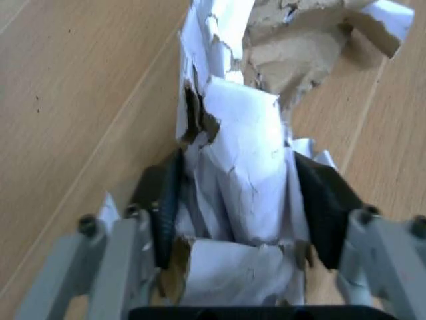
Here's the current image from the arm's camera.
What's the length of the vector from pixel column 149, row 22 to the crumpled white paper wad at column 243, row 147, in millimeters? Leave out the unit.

142

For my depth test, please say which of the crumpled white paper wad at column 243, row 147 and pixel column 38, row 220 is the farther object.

pixel column 38, row 220

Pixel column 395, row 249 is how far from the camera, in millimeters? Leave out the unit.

63

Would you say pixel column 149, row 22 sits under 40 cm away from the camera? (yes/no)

Yes

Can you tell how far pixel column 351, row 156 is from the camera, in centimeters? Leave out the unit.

14.0

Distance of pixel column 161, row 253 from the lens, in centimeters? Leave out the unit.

8.9

